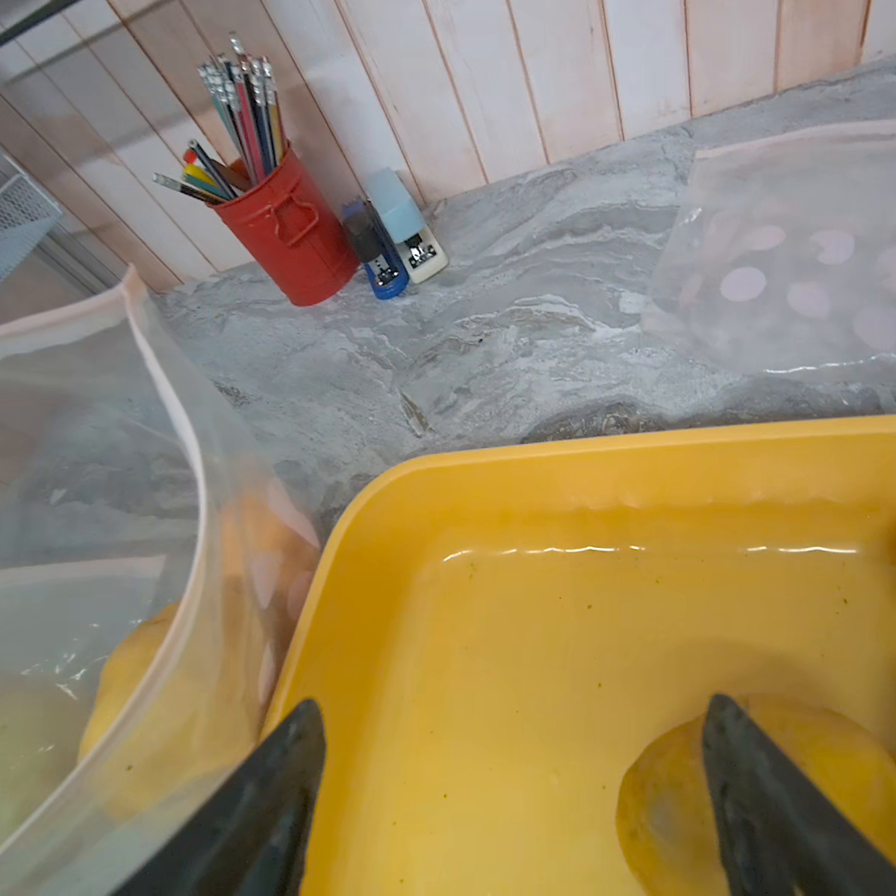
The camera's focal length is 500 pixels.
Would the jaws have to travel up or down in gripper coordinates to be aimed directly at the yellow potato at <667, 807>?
Down.
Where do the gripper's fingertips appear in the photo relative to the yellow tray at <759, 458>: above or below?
Below.
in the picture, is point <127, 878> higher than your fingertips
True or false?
False.
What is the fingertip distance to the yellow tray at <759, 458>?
16.9 cm.
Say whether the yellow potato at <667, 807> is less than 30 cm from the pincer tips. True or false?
True.
